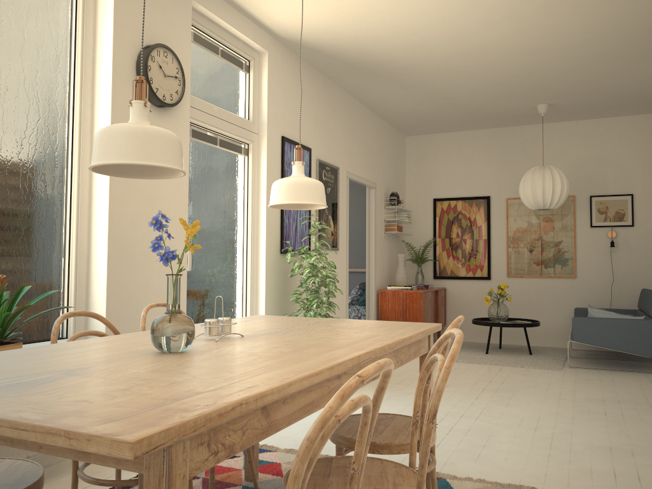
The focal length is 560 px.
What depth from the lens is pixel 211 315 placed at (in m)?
4.05

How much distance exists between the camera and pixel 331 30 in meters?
4.56

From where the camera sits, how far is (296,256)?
16.4 feet

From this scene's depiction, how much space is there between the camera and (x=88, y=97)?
3096 millimetres

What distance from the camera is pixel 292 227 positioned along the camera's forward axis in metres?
4.92

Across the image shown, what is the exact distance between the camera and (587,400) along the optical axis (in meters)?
4.26

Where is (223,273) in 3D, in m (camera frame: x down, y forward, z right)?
(0.25, 4.20, -0.76)

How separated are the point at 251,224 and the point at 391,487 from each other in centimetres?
322

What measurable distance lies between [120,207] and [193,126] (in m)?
1.02

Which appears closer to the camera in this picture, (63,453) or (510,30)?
(63,453)

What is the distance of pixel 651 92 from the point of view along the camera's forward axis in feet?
19.9

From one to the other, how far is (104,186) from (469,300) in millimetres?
5733

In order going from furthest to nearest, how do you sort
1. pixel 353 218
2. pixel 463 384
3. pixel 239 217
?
pixel 353 218 → pixel 463 384 → pixel 239 217

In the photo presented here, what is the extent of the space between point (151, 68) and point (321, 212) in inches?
99.2

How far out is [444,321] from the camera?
773 centimetres

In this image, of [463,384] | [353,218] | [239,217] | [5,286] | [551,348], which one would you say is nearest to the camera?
[5,286]

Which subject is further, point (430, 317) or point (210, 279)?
point (430, 317)

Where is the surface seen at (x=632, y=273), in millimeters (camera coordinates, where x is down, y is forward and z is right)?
(406, 6915, 3755)

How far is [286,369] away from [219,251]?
2.96 meters

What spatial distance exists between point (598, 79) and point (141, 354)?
564 cm

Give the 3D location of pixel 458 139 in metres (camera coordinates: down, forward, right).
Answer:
(-1.40, 7.88, 1.84)

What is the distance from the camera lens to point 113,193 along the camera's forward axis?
3069 mm

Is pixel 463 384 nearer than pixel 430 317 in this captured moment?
Yes
